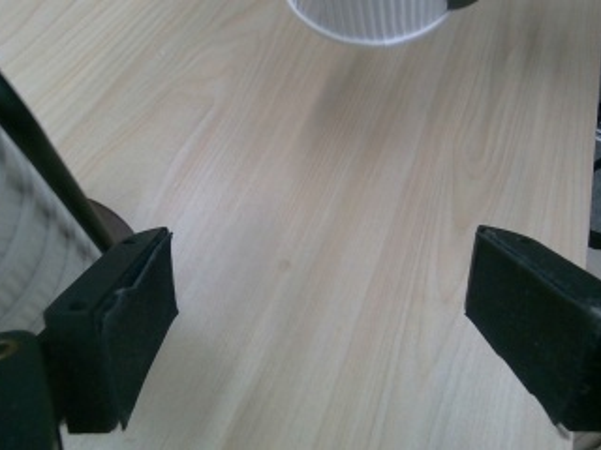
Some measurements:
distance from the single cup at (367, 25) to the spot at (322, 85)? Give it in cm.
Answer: 10.3
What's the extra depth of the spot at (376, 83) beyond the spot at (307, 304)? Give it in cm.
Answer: 7.3
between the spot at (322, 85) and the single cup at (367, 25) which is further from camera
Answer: spot at (322, 85)
